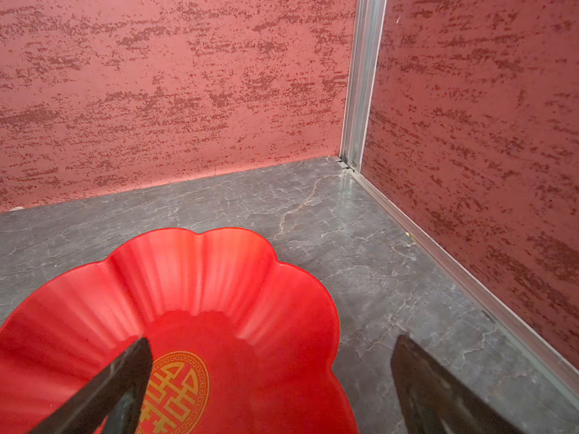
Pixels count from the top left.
Prompt: How far must I translate sideways so my jaws align with the red flower-shaped dish @ [205, 287]?
Response: left by 2.3 inches

Prompt: Distance of the red flower-shaped dish @ [205, 287] from the lens?
Response: 9.6 inches

